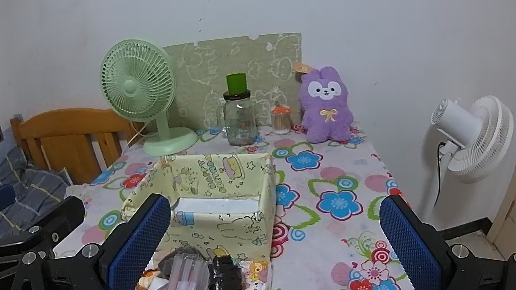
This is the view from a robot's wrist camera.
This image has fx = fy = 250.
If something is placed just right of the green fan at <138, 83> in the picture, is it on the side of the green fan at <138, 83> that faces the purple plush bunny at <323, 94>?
Yes
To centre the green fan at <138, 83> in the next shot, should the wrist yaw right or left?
Left
